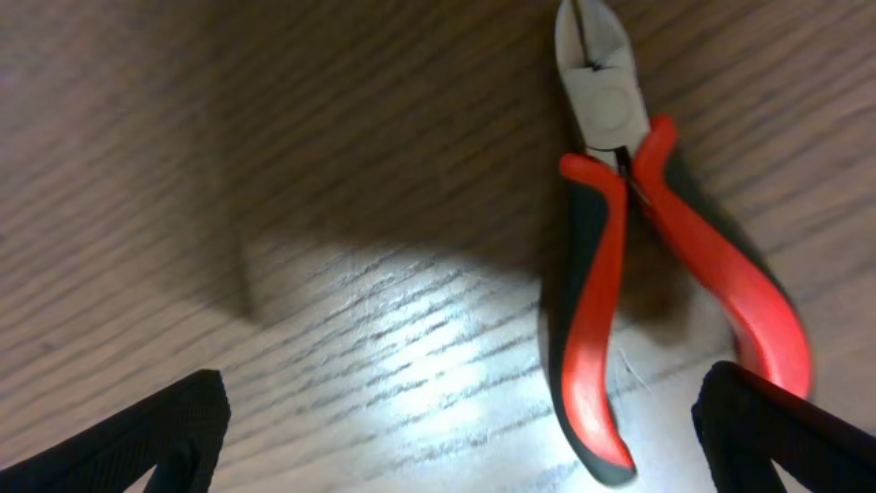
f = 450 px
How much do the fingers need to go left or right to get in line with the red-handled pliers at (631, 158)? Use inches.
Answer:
right 1.5 inches
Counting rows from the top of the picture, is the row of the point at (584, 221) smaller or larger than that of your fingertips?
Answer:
smaller
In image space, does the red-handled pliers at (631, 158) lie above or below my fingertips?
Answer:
above
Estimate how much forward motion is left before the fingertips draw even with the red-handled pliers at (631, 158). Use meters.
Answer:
0.013 meters
